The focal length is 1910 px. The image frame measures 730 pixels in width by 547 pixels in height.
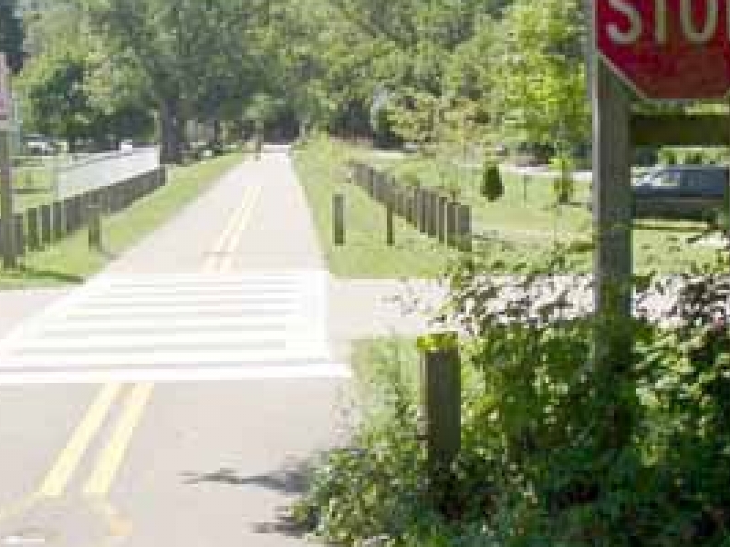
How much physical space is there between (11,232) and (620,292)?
2021 centimetres

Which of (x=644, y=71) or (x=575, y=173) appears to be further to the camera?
(x=575, y=173)

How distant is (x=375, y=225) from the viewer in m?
36.1

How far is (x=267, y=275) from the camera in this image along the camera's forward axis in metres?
24.1

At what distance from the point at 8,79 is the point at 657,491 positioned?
2217 centimetres

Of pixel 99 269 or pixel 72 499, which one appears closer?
pixel 72 499

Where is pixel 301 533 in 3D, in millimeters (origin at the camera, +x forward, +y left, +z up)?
(7612, 253, -1040)

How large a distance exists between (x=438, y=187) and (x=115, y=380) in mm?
25432

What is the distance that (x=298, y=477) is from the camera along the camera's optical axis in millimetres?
8984

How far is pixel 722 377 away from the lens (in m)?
6.77

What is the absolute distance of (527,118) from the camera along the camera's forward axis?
45.2 meters

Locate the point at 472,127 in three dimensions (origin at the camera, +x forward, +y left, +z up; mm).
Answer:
(49618, -2751, 3780)

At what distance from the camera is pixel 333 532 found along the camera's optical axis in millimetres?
7408

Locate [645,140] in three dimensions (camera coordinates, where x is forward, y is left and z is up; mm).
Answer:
(7200, -1038, 493)

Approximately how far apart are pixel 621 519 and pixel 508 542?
14.9 inches

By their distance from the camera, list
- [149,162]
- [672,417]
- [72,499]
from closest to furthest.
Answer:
[672,417]
[72,499]
[149,162]

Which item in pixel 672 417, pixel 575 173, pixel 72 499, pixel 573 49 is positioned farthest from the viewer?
pixel 575 173

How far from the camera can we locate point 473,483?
7.14 meters

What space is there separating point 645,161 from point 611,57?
39608 millimetres

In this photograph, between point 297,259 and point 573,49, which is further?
point 573,49

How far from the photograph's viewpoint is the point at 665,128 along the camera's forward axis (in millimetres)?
7159

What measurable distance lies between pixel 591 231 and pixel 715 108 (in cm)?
425

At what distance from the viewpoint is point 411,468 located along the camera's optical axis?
7391 mm
